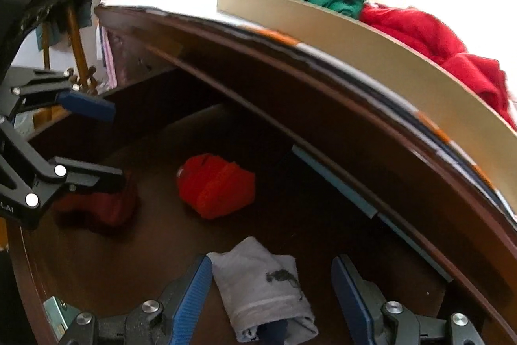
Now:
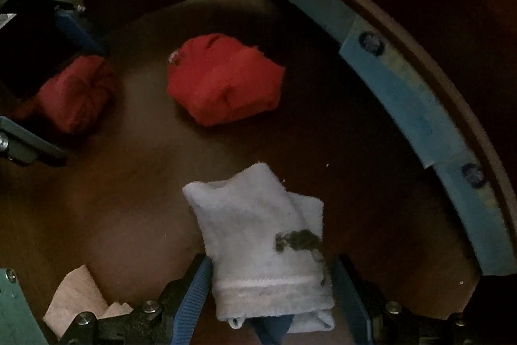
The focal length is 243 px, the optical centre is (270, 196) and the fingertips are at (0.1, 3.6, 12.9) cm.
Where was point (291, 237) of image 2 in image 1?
[275, 273]
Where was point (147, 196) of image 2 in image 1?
[173, 265]
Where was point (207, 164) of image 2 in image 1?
[213, 243]
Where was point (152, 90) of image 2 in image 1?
[164, 197]
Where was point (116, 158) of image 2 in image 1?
[147, 243]
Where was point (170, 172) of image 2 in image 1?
[188, 251]
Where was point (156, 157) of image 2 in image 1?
[176, 242]
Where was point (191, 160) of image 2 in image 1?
[201, 242]
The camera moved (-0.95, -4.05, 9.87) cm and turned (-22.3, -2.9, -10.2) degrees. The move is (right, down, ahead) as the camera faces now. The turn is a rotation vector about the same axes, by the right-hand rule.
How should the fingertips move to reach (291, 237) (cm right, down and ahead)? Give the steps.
Same point in image 1: (275, 273)
Lens distortion: small
With the camera's turn undone = (275, 273) rotated by (22.3, 2.9, 10.2) degrees = (282, 177)
Parallax in y = 177 - 237 = -60 px
Pixels from centre = 177 - 196 = -19 px
Depth = (focal length * move down - pixels from centre * move ahead) / parallax = (243 * (-4.05) - (-19) * 9.87) / (-60) = (-984.15 - (-187.53)) / (-60) = -796.62 / (-60) = 13.3 cm
Right of the camera = (x - centre x) * depth / focal length = (291 - 270) * 13.3 / 243 = 1.1 cm
Down from the camera = (y - centre y) * depth / focal length = (237 - 196) * 13.3 / 243 = 2.2 cm
From the fingertips = (right, down, depth) - fingertips = (1.1, 2.2, 13.3) - (0.1, 3.6, 12.9) = (1.0, -1.4, 0.4) cm
Between the fingers? maybe
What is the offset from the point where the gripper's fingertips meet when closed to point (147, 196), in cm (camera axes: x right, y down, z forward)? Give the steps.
Same point in image 1: (173, 265)
Lens distortion: too large to triangulate
Depth by eye: about 15.7 cm
Right of the camera: about -8.8 cm
Down from the camera: about 0.0 cm
From the fingertips = (right, down, depth) - fingertips = (-8.8, 0.0, 15.7) - (0.1, 3.6, 12.9) = (-8.9, -3.6, 2.8) cm
Between the fingers? no
